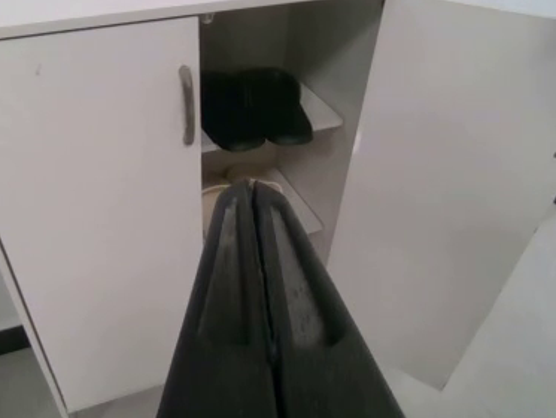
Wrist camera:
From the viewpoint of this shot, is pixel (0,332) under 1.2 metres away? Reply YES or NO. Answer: YES.
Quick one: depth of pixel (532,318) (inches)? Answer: About 50 inches.
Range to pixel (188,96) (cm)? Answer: About 54 centimetres.
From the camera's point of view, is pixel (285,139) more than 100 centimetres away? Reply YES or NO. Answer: NO.
